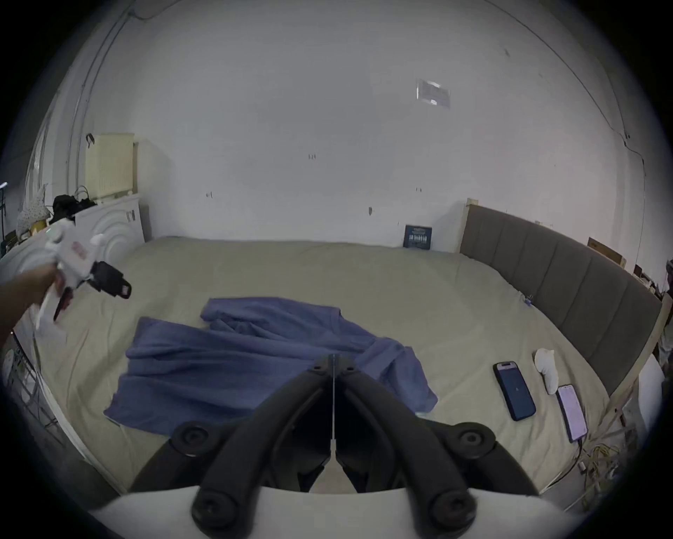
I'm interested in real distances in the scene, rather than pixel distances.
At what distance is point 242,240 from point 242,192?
11.30 inches

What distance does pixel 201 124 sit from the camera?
0.803 m

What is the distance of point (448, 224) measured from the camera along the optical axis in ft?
3.604

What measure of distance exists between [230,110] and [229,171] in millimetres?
382

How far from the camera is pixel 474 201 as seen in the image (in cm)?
98.0

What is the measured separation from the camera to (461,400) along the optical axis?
26.5 centimetres

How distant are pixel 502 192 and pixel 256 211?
1.619 meters

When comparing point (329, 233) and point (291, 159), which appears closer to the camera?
point (291, 159)

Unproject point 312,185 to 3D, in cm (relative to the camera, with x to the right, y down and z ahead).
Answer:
(-13.0, -45.5, 100.5)

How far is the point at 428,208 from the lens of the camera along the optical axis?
3.479 feet

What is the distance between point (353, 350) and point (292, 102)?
116.9 centimetres

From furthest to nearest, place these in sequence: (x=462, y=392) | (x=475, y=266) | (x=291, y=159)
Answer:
(x=291, y=159) > (x=475, y=266) > (x=462, y=392)

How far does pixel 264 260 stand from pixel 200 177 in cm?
76.6

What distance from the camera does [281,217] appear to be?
1070 millimetres

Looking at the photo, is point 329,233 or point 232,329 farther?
point 329,233

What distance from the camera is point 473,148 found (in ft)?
2.934

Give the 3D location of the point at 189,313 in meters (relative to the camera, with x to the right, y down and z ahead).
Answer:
(-0.383, 0.114, 0.422)

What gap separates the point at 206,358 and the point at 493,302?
78.2 cm

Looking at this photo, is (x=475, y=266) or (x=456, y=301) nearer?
(x=456, y=301)

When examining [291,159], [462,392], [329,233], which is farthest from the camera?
[329,233]

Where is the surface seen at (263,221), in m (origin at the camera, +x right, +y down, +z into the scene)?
(-0.419, -0.276, 1.077)

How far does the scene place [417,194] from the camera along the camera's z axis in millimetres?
1031

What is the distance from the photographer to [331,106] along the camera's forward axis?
0.823 metres
